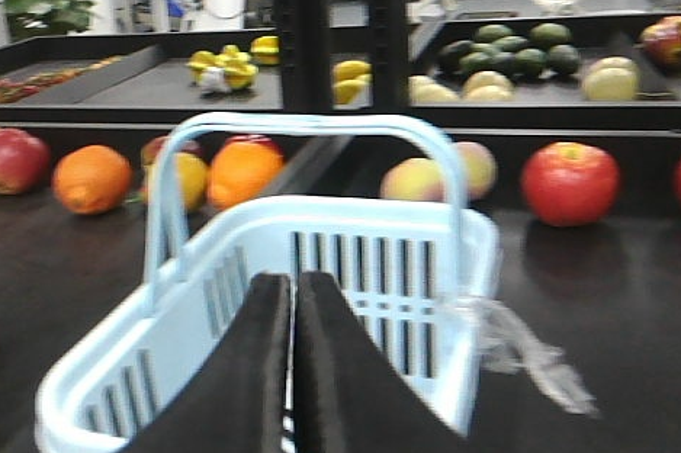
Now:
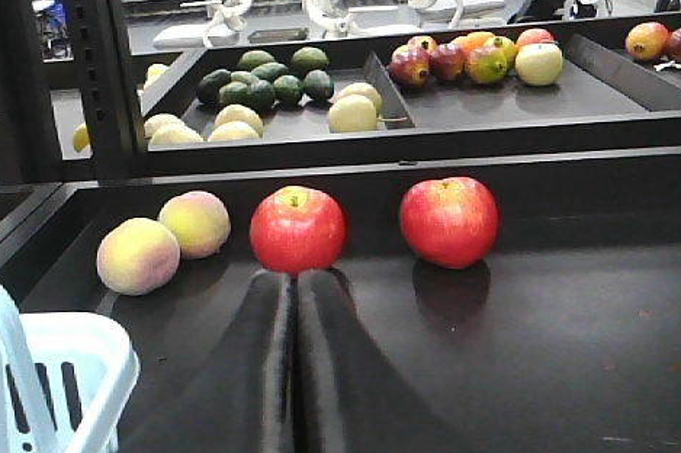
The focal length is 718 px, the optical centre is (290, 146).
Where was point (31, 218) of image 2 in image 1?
[323, 153]
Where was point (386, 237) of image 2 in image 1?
[653, 200]
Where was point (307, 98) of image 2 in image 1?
[550, 71]
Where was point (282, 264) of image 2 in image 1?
[557, 210]
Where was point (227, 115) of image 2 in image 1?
[479, 80]
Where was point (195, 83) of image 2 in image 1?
[434, 52]
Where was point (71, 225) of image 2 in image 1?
[353, 162]
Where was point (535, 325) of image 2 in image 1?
out of view
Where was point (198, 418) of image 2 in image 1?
on the gripper
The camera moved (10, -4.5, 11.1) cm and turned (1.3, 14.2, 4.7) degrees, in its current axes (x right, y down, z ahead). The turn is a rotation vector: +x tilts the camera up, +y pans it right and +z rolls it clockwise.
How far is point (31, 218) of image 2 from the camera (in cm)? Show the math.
Same point in image 1: (323, 153)
Lens distortion: small
Without the rotation = (323, 153) rotated by (-1.3, -14.2, -4.7) degrees = (144, 174)
Parallax in x = 144 - 31 = 113 px
Pixels from centre = 144 - 290 = -146 px
Depth = (focal length * move right - pixels from centre * move ahead) / parallax = (718 * 10 - (-146) * 11.1) / 113 = (7180 - (-1620.6)) / 113 = 8800.6 / 113 = 77.9 cm
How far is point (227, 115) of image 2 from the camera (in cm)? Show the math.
Same point in image 1: (479, 80)
Lens distortion: small
Without the rotation = (479, 80) rotated by (-1.3, -14.2, -4.7) degrees = (292, 91)
Parallax in x = 292 - 227 = 65 px
Pixels from centre = 292 - 290 = 2 px
Depth = (focal length * move right - pixels from centre * move ahead) / parallax = (718 * 10 - 2 * 11.1) / 65 = (7180 - 22.2) / 65 = 7157.8 / 65 = 110.1 cm
